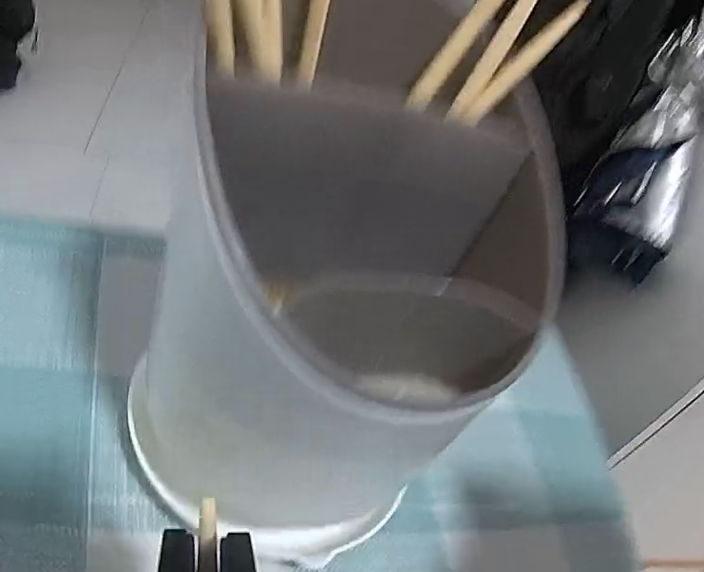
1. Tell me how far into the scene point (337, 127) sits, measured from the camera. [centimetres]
approximately 17.5 cm
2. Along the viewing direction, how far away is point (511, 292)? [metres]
approximately 0.185 m
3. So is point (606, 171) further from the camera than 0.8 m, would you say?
no
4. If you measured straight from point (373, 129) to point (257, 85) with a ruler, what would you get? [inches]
approximately 1.5 in
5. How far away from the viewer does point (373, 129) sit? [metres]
approximately 0.179 m
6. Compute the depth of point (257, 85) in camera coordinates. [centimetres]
approximately 15.9 cm
